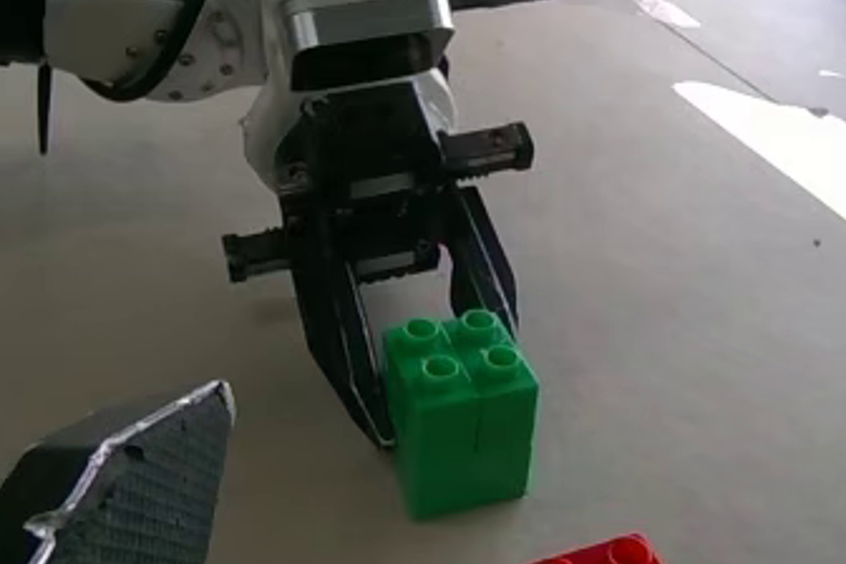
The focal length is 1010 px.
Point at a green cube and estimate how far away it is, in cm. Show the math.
Pixel: (462, 383)
Edge pixels: (454, 320), (478, 505)
Span in pixels = √((478 − 454)² + (505 − 320)²) = 187 px
Real span ≈ 4.6 cm
Depth = focal length × real span ÷ span in pixels = 1010 × 4.6 ÷ 187 = 24.8 cm
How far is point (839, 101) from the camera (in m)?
0.48
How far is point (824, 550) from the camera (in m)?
0.25
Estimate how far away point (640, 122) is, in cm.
44.9
